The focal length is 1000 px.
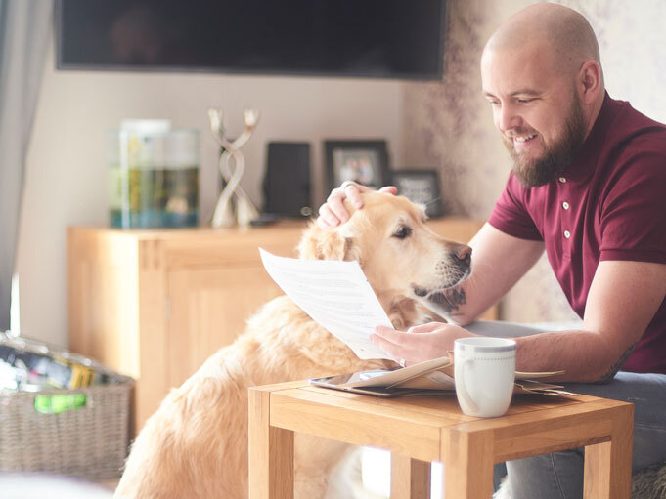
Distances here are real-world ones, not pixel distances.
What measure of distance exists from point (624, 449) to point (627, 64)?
2.10 metres

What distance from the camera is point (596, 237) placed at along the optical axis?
1.76 metres

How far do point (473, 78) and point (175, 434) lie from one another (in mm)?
2363

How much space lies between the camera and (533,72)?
1.72 meters

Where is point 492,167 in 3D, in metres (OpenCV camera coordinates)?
(0.60, -0.31, 3.71)

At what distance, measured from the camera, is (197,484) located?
1752mm

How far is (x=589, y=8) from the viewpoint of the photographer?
3265 millimetres

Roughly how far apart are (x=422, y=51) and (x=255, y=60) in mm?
659

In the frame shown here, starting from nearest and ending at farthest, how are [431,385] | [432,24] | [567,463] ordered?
[431,385] < [567,463] < [432,24]

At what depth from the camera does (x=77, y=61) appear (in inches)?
126

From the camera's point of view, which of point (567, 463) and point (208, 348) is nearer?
point (567, 463)

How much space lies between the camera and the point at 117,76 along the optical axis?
3.54 metres

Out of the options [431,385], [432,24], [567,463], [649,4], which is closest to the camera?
[431,385]

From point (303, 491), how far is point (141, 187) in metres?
1.74

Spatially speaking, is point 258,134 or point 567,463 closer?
point 567,463

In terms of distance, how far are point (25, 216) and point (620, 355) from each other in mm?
2430

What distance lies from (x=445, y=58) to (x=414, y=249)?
7.27ft

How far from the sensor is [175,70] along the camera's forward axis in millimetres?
3365

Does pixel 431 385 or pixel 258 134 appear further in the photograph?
pixel 258 134

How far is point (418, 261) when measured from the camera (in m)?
1.88

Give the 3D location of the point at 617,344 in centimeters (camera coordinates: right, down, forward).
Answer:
(44, 15, 152)

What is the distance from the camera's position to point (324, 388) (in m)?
1.38

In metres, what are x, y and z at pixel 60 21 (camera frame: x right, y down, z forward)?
(-0.85, -0.71, 3.15)
